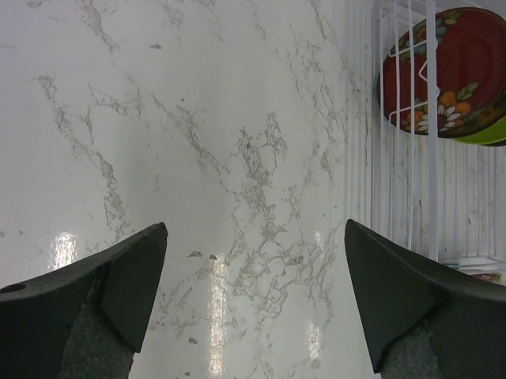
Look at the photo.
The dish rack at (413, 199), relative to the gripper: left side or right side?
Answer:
For the dish rack at (413, 199), it's right.
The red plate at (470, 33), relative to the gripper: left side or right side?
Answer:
For the red plate at (470, 33), it's right.
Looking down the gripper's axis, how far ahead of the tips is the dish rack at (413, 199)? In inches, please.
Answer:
The dish rack at (413, 199): 8.4 in.
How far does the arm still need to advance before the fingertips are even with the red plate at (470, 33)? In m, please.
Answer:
Around 0.298 m forward.
